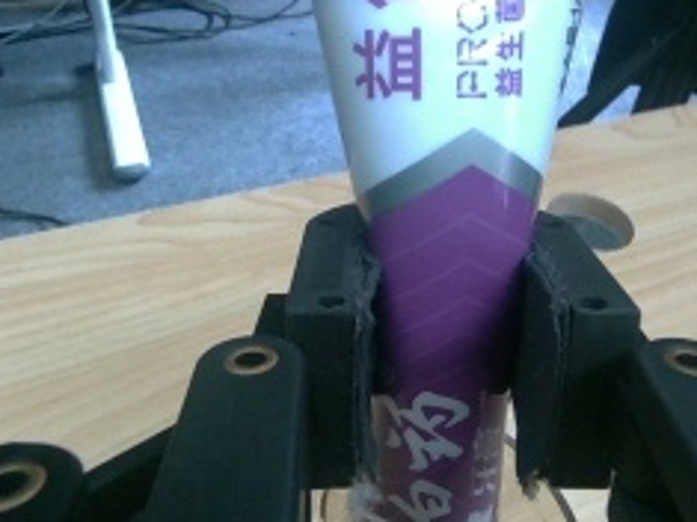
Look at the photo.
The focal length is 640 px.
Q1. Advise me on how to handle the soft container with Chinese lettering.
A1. Hold it gently, since squeezing too hard could force its contents out.

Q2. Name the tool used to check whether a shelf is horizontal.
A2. A spirit level

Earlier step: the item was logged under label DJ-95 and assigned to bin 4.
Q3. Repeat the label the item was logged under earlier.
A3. The item was logged under the label DJ-95.

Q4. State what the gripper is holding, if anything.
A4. The gripper is holding a white and purple tube, like a toothpaste tube, between its jaws.

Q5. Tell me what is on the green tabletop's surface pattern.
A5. It's not green; it's light wood grain.

Q6. So is the tube near (x=434, y=182) further from the camera than 1 inch, would you say? Answer yes or no.
A6. yes

